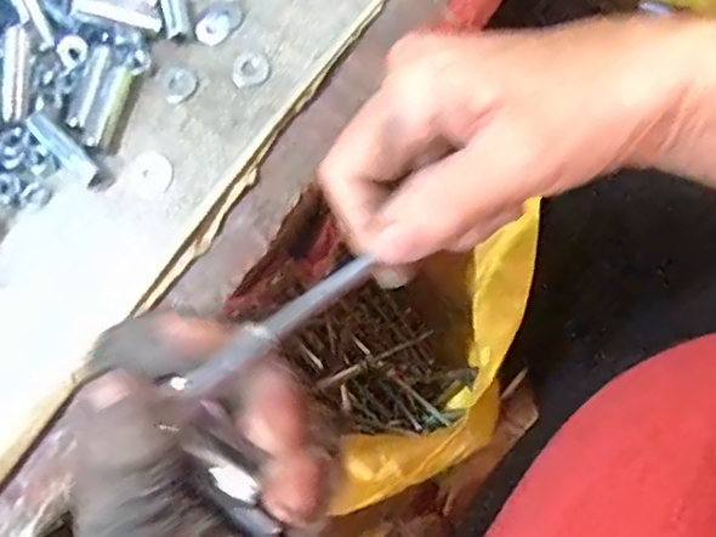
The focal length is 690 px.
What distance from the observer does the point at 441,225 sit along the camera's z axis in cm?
22.2

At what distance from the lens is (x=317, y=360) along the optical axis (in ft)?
1.986

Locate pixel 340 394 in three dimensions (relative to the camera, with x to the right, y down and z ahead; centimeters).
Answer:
(-1.5, 10.8, 59.7)

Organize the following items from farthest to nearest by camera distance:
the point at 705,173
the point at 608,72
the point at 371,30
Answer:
1. the point at 371,30
2. the point at 705,173
3. the point at 608,72

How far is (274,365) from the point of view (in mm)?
230

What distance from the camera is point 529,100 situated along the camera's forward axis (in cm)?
21.6

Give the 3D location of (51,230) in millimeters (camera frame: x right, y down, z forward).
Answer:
(-140, -18, 318)

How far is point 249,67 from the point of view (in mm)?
338

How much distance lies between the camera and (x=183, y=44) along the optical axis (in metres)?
0.343

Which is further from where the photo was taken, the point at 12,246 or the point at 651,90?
the point at 12,246

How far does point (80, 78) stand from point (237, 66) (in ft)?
0.247

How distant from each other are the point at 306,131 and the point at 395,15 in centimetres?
7.6

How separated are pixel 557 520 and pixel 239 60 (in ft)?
0.822

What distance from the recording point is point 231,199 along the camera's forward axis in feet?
1.060

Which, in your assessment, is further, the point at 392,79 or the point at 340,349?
the point at 340,349

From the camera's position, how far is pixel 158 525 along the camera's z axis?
7.97 inches

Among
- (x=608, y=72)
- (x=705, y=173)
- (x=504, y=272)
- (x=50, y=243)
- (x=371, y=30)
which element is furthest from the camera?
(x=504, y=272)

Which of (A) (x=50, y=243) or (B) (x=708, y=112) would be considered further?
(A) (x=50, y=243)

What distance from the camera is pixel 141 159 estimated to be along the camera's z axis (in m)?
0.325

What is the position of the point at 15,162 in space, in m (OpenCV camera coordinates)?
(-0.159, -0.049, 0.322)

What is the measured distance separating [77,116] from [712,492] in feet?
0.982

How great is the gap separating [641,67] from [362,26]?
15.7 centimetres

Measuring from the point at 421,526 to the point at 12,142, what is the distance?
1.019ft
